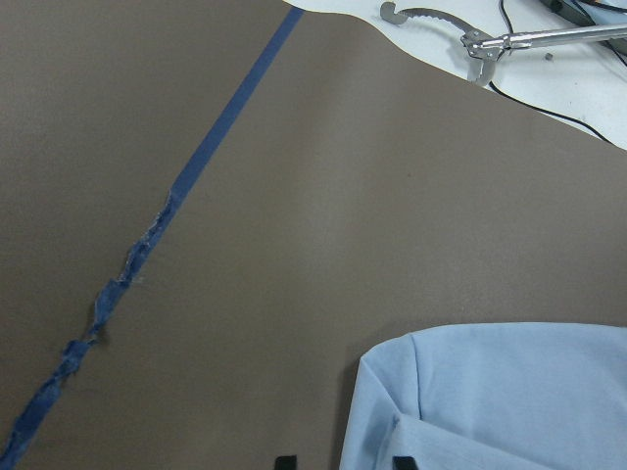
Input: Is the point at (89, 284) more distant from the camera than 10 cm?
Output: Yes.
Input: Please report the distance between the lens and the point at (254, 263). (Unit: cm) No need to be exact. Answer in a sentence.
Output: From where the picture was taken, the point at (254, 263) is about 24 cm away.
Input: Work out how far the point at (245, 337) is from the camera's viewpoint. (Unit: cm) No need to be exact. Answer in a sentence.
Output: The point at (245, 337) sits 22 cm from the camera.
Input: In this image, is the point at (606, 102) over 100 cm away from the camera?
Output: No.
Input: What distance separates the point at (236, 114) from the camera? (Unit: cm) No need to be exact. Answer in a sentence.
Output: The photo places the point at (236, 114) at a depth of 29 cm.
Input: Depth of the point at (508, 394) from the viewer? (Unit: cm) No need to be exact. Answer in a sentence.
Output: The distance between the lens and the point at (508, 394) is 24 cm.
